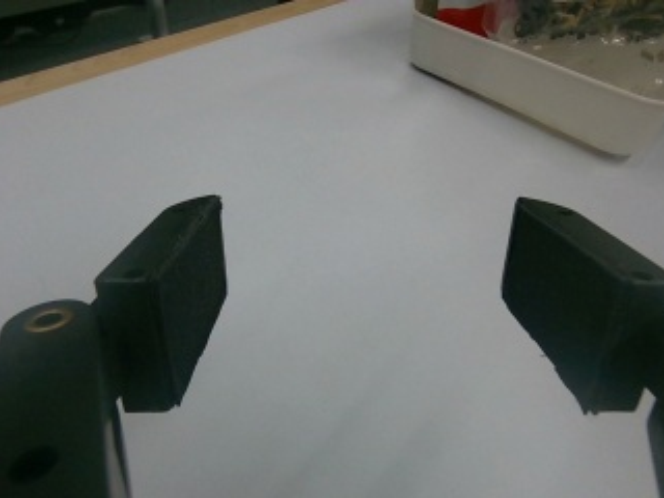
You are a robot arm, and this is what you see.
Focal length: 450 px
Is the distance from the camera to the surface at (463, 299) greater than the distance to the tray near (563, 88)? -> No.
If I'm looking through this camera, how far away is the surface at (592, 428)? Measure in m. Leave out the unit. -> 0.19
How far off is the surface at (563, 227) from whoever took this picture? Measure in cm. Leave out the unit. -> 9
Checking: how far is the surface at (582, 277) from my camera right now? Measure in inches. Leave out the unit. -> 3
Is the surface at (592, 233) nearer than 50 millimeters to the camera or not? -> No.
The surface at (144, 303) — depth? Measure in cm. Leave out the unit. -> 7
